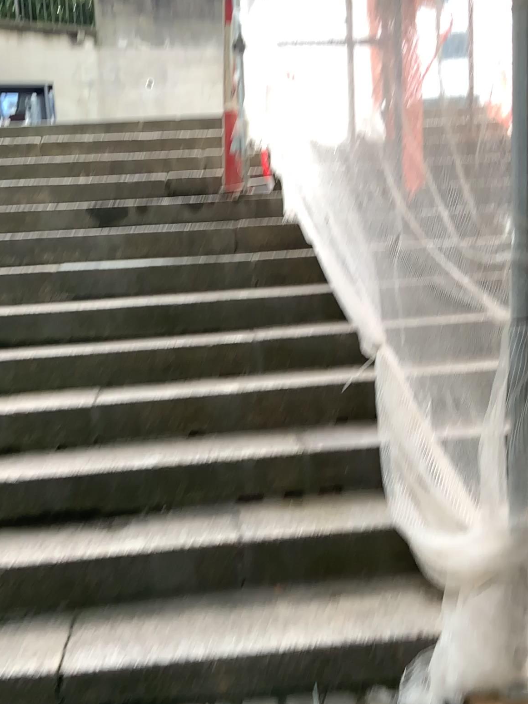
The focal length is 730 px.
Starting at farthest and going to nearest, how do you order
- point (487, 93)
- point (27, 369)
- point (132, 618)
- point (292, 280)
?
point (292, 280) → point (27, 369) → point (132, 618) → point (487, 93)

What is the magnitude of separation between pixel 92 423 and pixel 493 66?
1905 millimetres

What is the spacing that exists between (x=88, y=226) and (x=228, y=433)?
1.92 metres

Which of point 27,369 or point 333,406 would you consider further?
point 27,369

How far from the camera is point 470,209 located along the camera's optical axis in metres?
2.04

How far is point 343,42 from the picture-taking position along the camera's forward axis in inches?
122

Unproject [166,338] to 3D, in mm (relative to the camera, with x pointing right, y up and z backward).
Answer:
(-442, 59, -3299)

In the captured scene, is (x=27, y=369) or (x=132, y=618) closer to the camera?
(x=132, y=618)

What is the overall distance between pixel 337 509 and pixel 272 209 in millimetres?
2359

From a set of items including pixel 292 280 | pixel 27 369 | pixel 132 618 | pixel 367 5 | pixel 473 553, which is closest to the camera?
pixel 473 553

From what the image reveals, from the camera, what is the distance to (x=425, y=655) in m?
2.00

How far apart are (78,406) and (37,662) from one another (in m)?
1.18

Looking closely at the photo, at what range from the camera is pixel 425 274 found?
8.06 ft

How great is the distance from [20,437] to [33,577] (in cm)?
69

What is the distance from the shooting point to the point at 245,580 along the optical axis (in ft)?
7.62

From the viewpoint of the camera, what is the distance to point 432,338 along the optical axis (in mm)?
2425

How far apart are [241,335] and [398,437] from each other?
98 centimetres

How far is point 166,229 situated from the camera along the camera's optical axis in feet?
13.5

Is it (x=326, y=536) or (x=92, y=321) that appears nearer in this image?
(x=326, y=536)

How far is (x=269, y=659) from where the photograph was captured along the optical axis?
1969 millimetres

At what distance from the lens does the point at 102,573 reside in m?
2.29

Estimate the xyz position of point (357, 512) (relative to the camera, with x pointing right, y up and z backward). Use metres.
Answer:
(0.31, -0.54, -2.41)

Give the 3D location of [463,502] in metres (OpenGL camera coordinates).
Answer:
(0.61, -0.46, -2.24)
